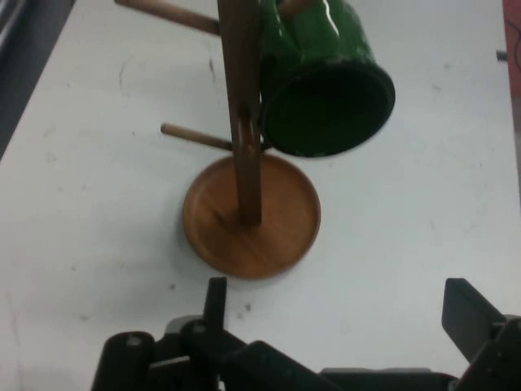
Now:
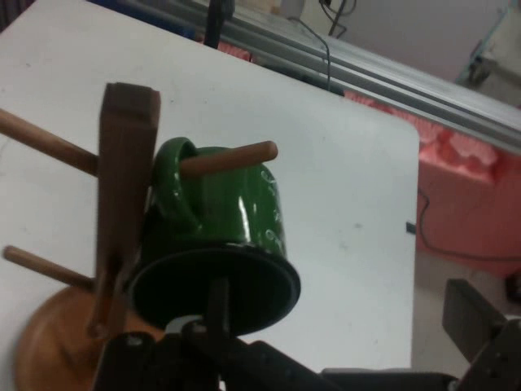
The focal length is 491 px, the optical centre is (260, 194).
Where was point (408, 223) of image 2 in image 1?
[498, 52]
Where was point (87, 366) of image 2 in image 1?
[237, 222]
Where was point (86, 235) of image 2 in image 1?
[207, 127]
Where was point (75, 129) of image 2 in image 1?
[173, 43]
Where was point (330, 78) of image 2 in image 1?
out of view
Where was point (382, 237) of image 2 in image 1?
[474, 71]
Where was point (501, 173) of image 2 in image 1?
out of view
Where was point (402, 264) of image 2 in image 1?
[498, 91]
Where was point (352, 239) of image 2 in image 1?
[444, 80]
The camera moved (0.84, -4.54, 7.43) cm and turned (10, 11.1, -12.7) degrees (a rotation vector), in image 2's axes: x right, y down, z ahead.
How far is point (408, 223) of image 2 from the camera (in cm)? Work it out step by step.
Match in image 1: (498, 52)
Lens distortion: small
Without the rotation = (498, 52) rotated by (-10, -11.1, 12.7) degrees = (399, 188)
Shift in y = 188 - 223 = -35 px
Pixels from centre = 188 - 194 = -6 px
Depth = (focal length · move down - pixels from centre · move ahead) / shift = (491 · (-4.54) - (-6) · 7.43) / (-35) = (-2229.14 - (-44.58)) / (-35) = -2184.56 / (-35) = 62.4 cm
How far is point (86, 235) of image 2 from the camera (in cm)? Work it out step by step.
Match in image 1: (207, 127)
Lens distortion: small
Without the rotation = (207, 127) rotated by (-10, -11.1, 12.7) degrees = (116, 191)
Shift in y = 191 - 235 = -44 px
Pixels from centre = 191 - 194 = -3 px
Depth = (focal length · move down - pixels from centre · move ahead) / shift = (491 · (-4.54) - (-3) · 7.43) / (-44) = (-2229.14 - (-22.29)) / (-44) = -2206.85 / (-44) = 50.2 cm
